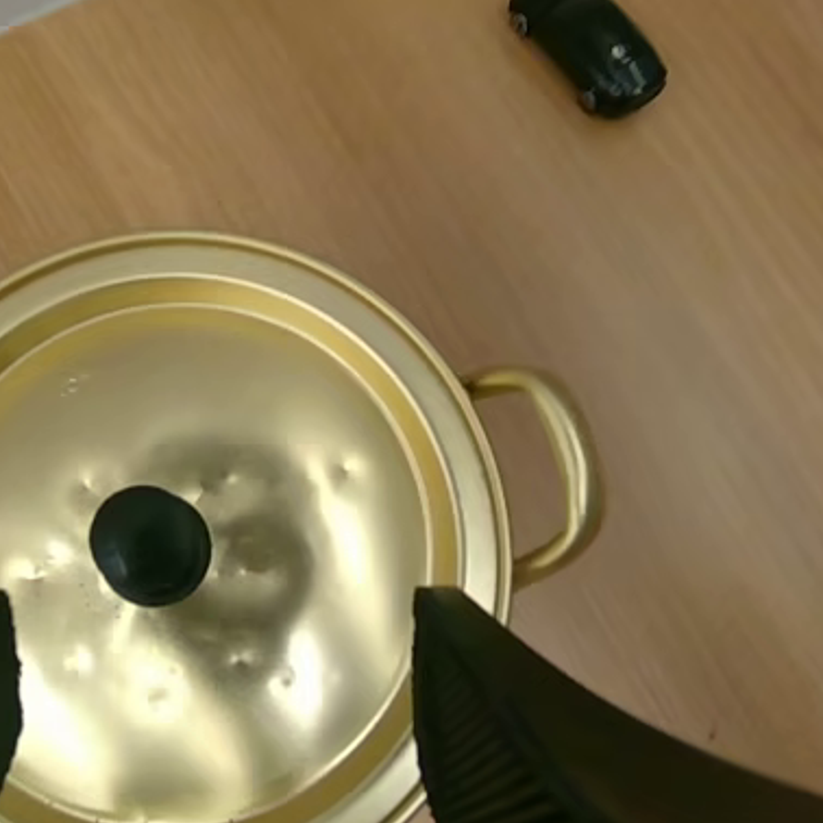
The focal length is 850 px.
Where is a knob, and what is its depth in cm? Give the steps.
Position in the image: (151, 543)
Edges: (90, 546), (212, 546)
Apparent span = 212 - 90 = 122 px
Real span: about 2.8 cm
Distance = focal length * real span / apparent span = 850 * 2.8 / 122 = 19.5 cm
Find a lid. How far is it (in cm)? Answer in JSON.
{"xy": [288, 519], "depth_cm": 21.1}
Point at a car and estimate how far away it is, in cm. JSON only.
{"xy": [591, 38], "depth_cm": 30.7}
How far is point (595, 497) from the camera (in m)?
0.194
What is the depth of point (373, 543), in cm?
21.1
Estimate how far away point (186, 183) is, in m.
0.314
